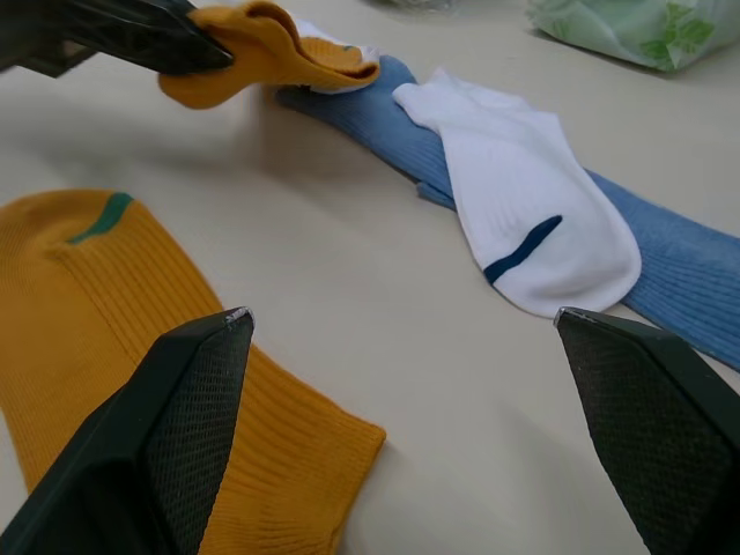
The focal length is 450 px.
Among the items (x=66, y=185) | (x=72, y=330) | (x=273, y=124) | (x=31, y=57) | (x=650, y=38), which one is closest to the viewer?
(x=72, y=330)

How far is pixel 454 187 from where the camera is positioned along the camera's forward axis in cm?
23.0

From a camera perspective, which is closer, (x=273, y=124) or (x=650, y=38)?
(x=273, y=124)

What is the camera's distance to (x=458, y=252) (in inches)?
8.44

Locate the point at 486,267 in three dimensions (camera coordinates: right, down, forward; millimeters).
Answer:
(52, -4, 202)

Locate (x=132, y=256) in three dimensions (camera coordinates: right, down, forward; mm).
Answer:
(-101, -9, 191)

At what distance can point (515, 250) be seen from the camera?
0.201 meters

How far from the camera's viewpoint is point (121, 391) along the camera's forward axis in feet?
0.213

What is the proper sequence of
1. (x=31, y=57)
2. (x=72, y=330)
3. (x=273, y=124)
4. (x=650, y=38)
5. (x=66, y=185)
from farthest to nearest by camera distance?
(x=650, y=38) → (x=273, y=124) → (x=66, y=185) → (x=31, y=57) → (x=72, y=330)

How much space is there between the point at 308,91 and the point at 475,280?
0.604ft

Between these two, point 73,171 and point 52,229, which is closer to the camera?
point 52,229

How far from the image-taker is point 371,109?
11.44 inches

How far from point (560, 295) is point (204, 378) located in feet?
0.524

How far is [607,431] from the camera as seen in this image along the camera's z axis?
8.4 cm

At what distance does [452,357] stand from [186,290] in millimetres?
108

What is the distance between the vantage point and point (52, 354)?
154 mm

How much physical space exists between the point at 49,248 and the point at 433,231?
17.2 cm

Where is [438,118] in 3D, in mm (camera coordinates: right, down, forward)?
(42, -96, 274)

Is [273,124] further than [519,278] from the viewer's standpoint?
Yes

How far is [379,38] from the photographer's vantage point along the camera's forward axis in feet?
1.280

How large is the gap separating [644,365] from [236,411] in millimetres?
76

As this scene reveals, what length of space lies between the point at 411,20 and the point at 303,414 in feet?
1.333

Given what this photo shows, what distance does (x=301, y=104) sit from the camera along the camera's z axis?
296 mm
